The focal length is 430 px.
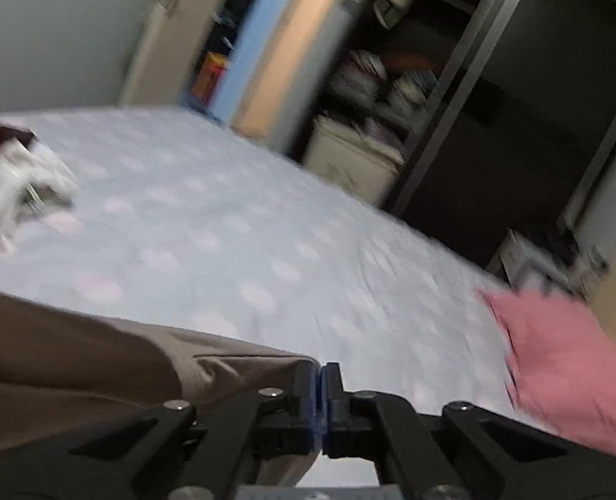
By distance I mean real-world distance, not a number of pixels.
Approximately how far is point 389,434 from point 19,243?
659mm

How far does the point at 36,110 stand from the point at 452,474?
2314mm

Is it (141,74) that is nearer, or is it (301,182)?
(301,182)

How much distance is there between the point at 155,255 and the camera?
711mm

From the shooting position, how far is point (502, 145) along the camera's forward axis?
7.425ft

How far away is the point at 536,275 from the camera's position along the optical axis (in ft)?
5.507

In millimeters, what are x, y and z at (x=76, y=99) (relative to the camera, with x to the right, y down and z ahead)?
(-1231, -811, 1970)

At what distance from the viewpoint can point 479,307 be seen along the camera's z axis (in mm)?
1236

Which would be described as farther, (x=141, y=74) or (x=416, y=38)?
(x=416, y=38)

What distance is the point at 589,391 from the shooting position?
2.535ft

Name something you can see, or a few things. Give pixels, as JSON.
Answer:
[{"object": "tan garment", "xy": [39, 360]}]

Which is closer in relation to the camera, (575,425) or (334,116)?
(575,425)

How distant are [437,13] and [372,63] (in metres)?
0.600

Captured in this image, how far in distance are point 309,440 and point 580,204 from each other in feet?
8.792

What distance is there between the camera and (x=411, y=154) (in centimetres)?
246.7

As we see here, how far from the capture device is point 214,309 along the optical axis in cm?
66.0

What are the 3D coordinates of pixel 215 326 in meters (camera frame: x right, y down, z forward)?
(-0.136, 0.111, 0.622)

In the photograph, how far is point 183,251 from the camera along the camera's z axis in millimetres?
765
